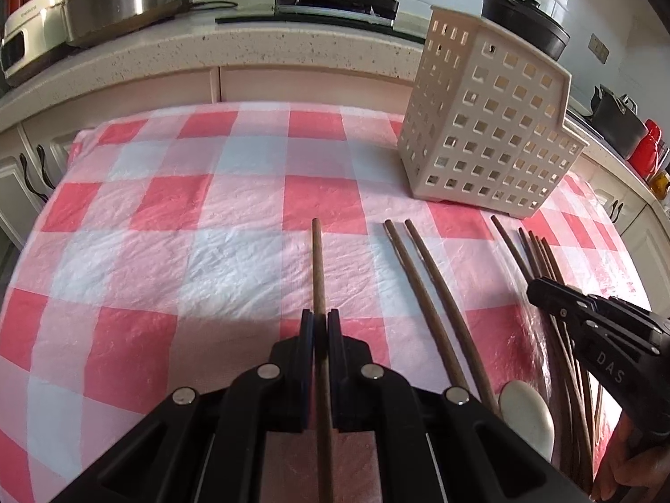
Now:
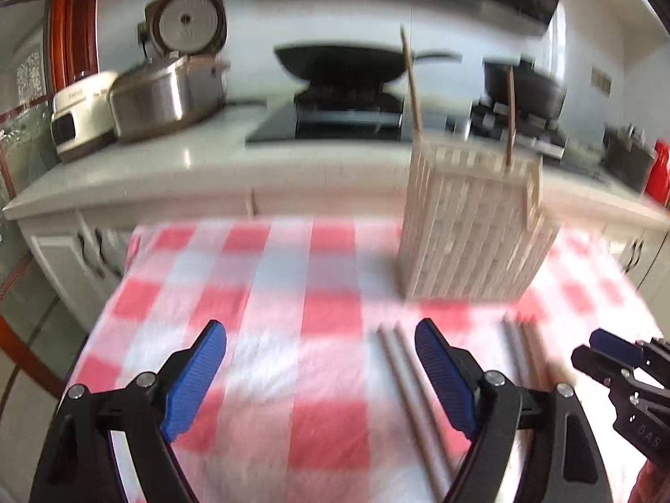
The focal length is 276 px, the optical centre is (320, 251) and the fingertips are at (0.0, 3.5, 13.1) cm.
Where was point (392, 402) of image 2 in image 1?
[415, 319]
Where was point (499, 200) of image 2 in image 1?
[539, 88]
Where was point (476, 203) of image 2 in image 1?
[515, 83]
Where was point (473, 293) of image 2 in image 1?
[490, 197]
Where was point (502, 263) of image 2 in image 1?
[527, 166]
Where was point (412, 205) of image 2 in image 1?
[427, 78]
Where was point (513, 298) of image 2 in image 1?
[527, 212]
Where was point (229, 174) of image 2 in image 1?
[194, 47]
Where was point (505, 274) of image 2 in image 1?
[526, 180]
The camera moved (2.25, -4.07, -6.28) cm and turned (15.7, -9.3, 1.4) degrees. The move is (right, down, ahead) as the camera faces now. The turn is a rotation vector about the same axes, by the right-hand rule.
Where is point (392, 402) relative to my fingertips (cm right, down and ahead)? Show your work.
In image 1: (415, 319)
Lens distortion: large, but it mostly cancels out here
Corrected for the turn = (415, 319) rotated by (-15.7, 9.3, -1.4) degrees = (487, 414)
Disparity in x = 487 - 392 = 95 px
Pixels from centre = 487 - 320 = 167 px
Depth = (focal length * move right - pixels from centre * move ahead) / disparity = (276 * 2.25 - 167 * (-6.28)) / 95 = (621 - (-1048.76)) / 95 = 1669.76 / 95 = 17.6 cm
Right of the camera ~ 5.3 cm
Down from the camera ~ 11.1 cm
From the fingertips = (right, down, depth) - fingertips = (5.3, 11.1, 17.6) - (0.0, 3.5, 13.1) = (5.3, 7.6, 4.5) cm
Would the fingertips close on that exact spot? no
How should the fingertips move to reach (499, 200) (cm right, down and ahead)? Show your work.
In image 1: (539, 88)
Lens distortion: too large to triangulate
Estimated depth ~ 17.6 cm
Right of the camera ~ 13.7 cm
Down from the camera ~ -3.9 cm
From the fingertips = (right, down, depth) - fingertips = (13.7, -3.9, 17.6) - (0.0, 3.5, 13.1) = (13.7, -7.4, 4.5) cm
Would the fingertips close on that exact spot? no
